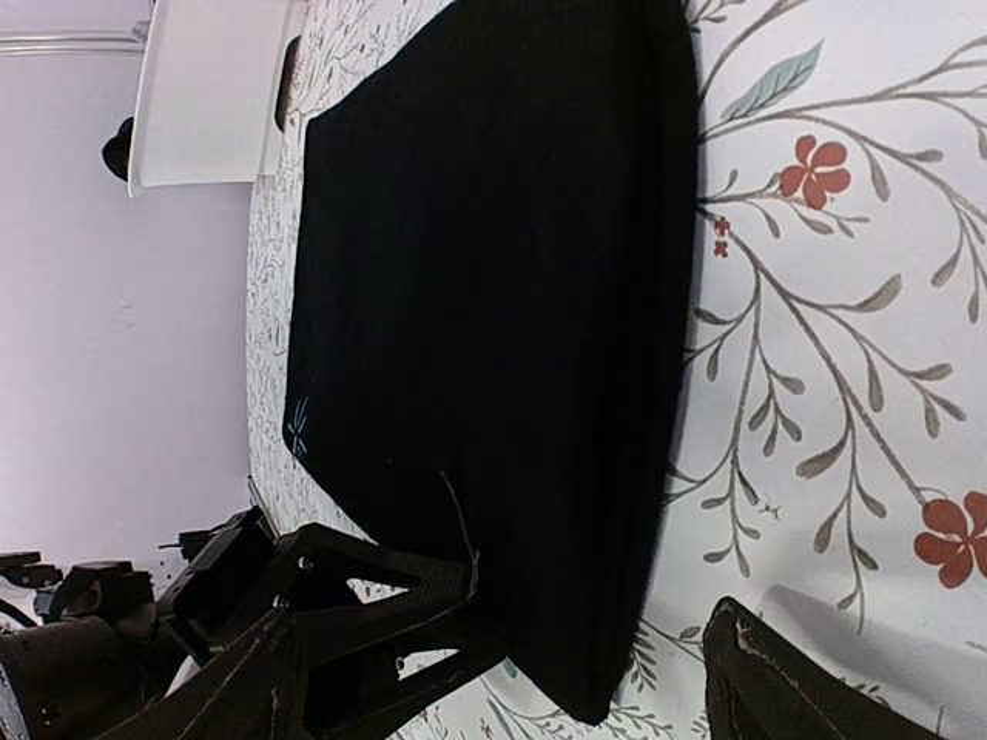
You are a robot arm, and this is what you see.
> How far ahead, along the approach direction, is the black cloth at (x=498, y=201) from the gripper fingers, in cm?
9.5
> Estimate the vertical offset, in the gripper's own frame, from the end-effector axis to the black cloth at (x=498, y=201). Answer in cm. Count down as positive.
-6.7
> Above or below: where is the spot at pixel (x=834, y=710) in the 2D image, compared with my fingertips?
Below.
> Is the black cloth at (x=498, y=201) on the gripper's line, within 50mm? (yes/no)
No.
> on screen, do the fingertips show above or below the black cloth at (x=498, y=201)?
Below.
